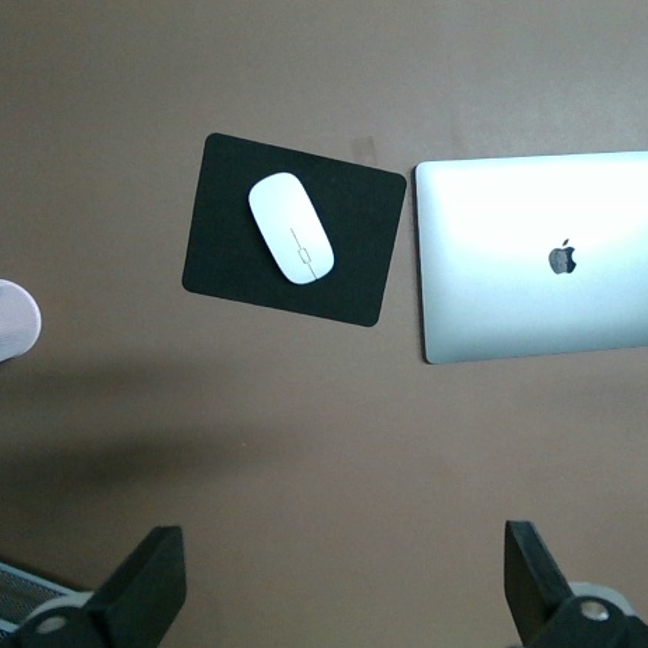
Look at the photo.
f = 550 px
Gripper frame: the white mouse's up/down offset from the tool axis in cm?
It's 14.2 centimetres up.
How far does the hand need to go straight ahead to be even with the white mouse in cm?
That'd be 38.8 centimetres.
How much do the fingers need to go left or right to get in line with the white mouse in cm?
8.6 centimetres left or so.
